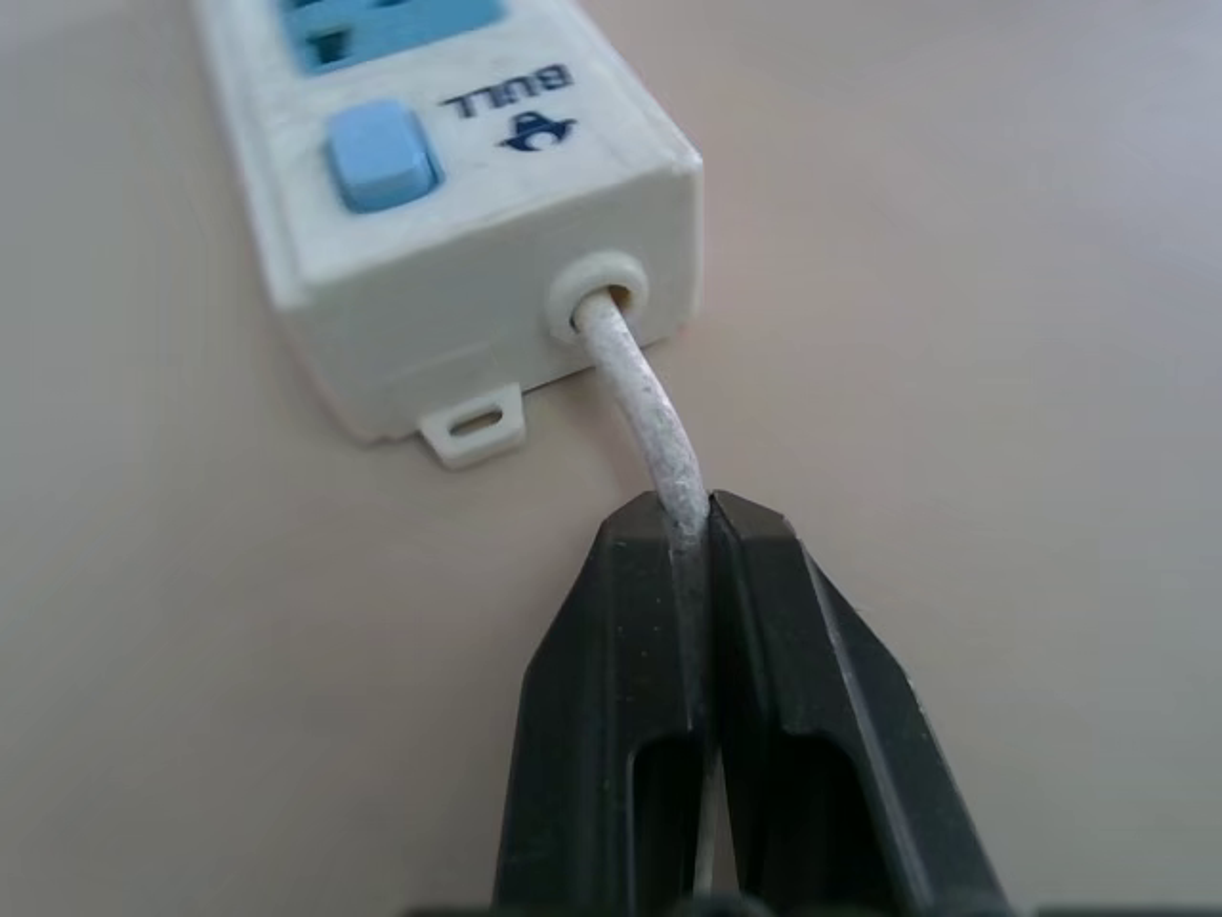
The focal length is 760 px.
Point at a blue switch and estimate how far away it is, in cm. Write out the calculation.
Pixel: (377, 155)
Opposite edges: (330, 171), (426, 139)
Span in the image = √((426 − 330)² + (171 − 139)²) = 101 px
Physical span ≈ 1.4 cm
Distance = focal length × physical span / span in the image = 760 × 1.4 / 101 = 10.5 cm
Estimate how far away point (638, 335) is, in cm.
12.1
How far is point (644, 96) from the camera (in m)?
0.107
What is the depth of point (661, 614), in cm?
6.8
